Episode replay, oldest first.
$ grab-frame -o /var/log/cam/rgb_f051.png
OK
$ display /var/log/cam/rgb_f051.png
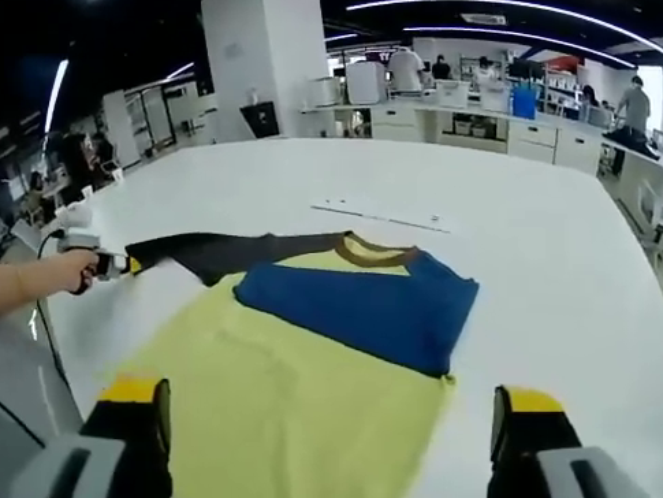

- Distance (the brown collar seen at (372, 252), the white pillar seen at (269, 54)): 285.9cm
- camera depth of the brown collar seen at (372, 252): 44.0cm
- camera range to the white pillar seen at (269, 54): 238.5cm
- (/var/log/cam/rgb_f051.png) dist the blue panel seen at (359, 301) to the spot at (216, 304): 19.8cm
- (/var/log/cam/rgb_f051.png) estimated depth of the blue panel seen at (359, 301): 35.3cm
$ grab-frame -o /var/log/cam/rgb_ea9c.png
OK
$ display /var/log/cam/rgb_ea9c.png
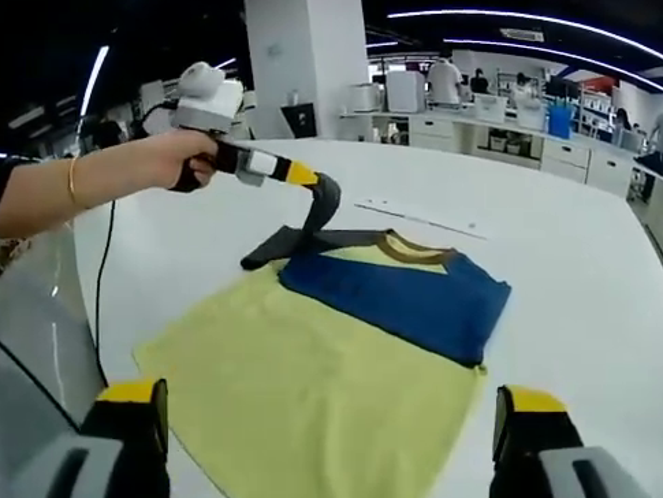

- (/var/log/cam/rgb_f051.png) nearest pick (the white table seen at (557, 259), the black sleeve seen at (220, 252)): The white table
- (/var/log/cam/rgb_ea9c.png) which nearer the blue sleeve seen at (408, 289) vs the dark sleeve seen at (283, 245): The blue sleeve
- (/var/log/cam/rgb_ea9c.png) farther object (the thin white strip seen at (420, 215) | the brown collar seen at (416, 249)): The thin white strip
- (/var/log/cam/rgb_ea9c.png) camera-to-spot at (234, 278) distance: 43.6cm
